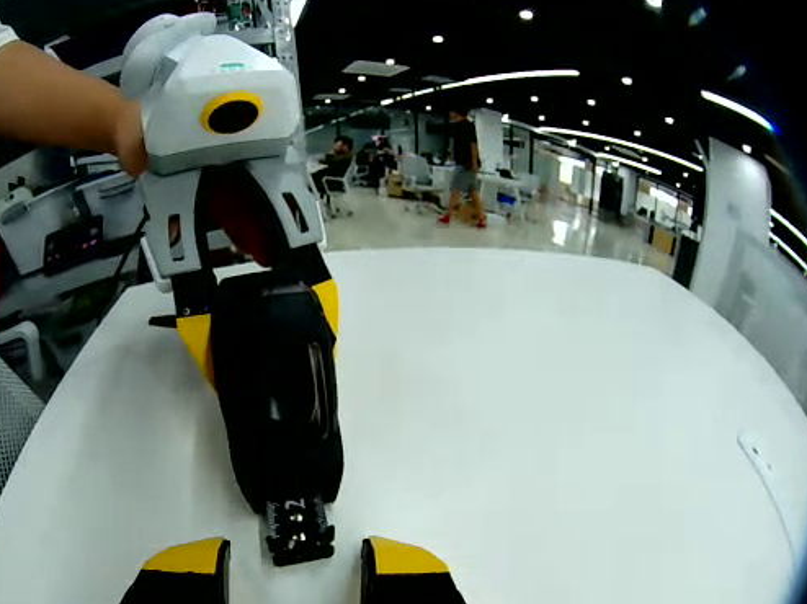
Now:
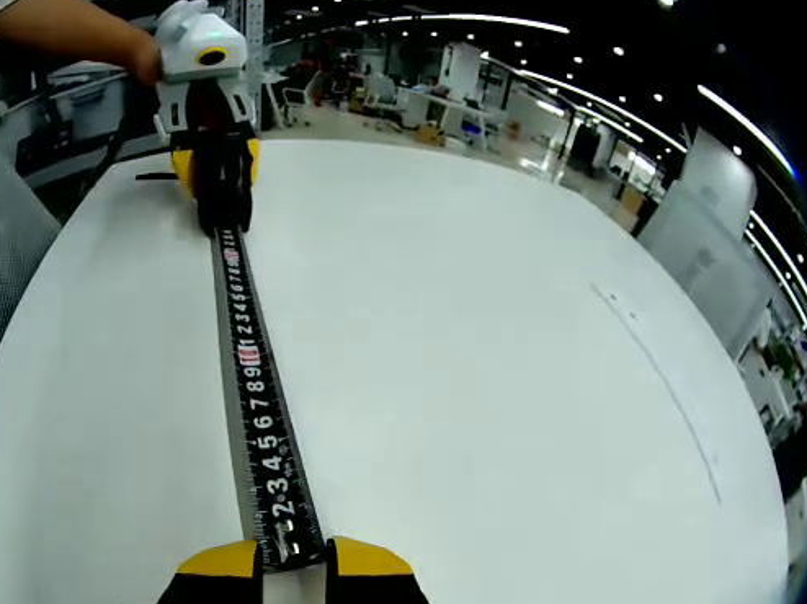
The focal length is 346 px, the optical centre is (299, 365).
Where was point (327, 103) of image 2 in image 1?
[367, 190]
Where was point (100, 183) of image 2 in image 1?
[103, 326]
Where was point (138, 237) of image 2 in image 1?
[133, 481]
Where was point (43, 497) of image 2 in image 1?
out of view
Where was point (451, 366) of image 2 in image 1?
out of view
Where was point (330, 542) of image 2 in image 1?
on the gripper
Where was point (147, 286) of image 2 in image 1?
out of view
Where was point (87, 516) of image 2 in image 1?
out of view
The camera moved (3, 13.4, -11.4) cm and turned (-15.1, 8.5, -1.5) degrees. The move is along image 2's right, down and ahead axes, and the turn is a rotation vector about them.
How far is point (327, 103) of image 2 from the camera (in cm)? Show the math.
Same point in image 1: (367, 190)
Lens distortion: too large to triangulate
Depth ≈ 403.1 cm
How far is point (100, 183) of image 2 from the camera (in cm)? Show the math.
Same point in image 1: (103, 326)
Lens distortion: too large to triangulate
Depth ≈ 39.2 cm
